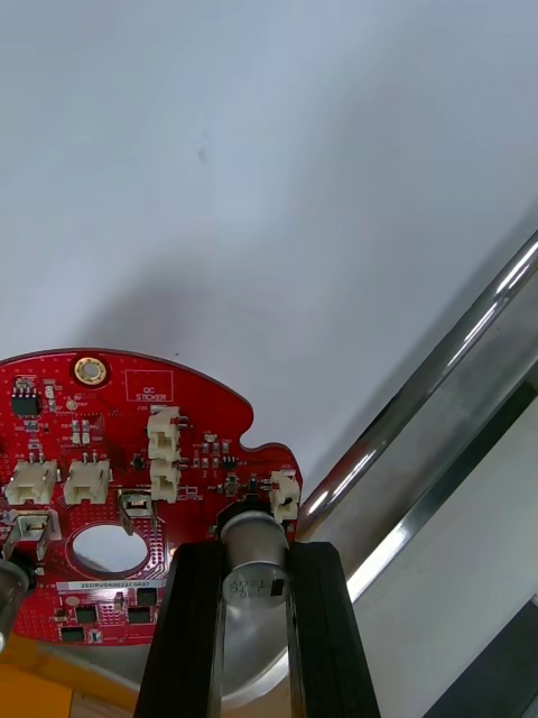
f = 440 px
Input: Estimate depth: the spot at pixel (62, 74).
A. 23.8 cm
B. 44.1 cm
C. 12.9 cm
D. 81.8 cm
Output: C
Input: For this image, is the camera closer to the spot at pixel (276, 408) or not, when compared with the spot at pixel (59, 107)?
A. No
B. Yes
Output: A
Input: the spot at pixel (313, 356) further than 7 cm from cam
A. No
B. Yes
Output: B
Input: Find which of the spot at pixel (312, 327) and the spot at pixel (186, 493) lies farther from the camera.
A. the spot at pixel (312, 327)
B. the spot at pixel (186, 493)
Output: A
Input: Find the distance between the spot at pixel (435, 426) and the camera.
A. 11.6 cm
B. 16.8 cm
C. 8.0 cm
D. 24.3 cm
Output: B
